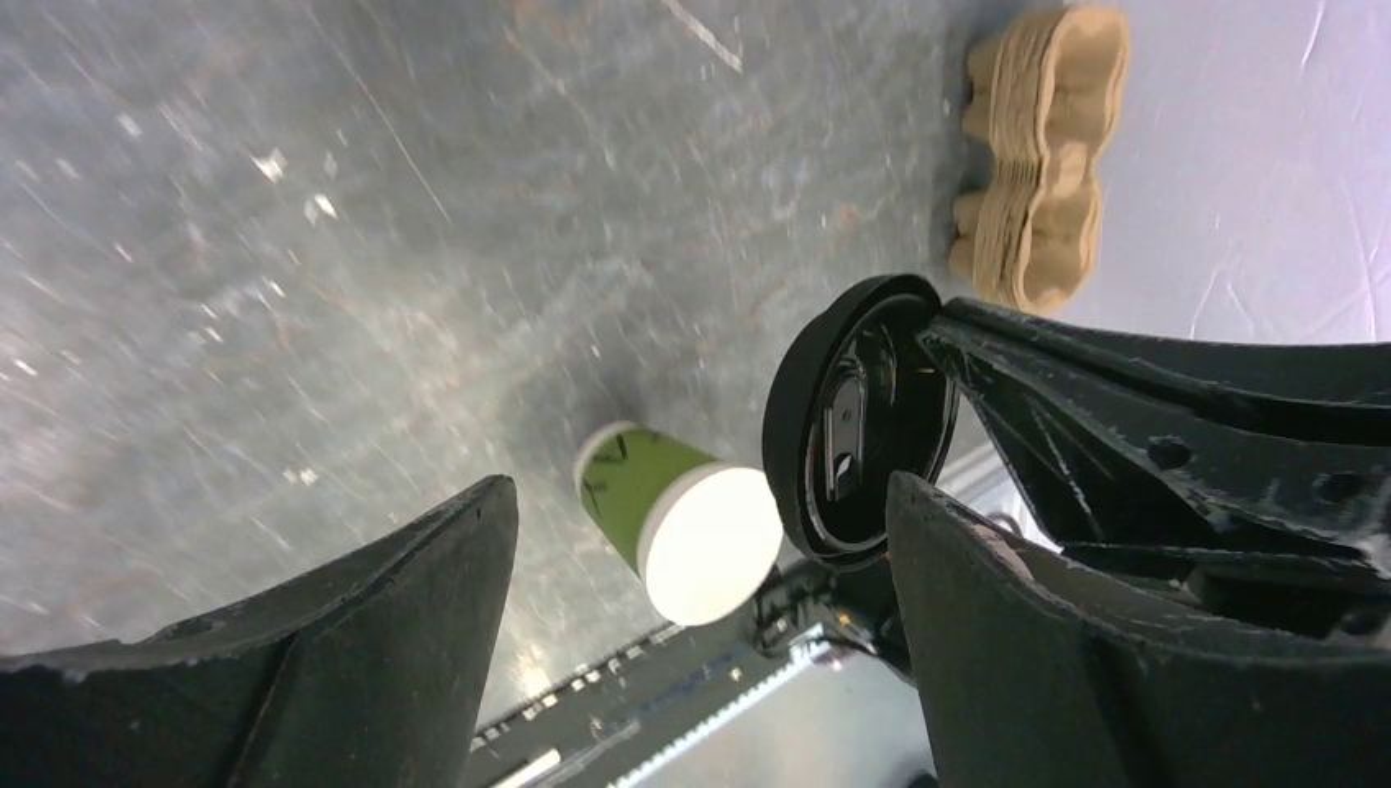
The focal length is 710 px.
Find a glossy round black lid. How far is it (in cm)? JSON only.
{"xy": [861, 398], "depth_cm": 22.6}
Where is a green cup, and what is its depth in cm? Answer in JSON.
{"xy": [683, 509], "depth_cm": 34.9}
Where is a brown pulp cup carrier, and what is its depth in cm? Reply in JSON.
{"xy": [1050, 69], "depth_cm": 46.5}
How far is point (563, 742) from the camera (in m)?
0.50
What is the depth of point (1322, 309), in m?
0.54
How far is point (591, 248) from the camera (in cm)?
39.6
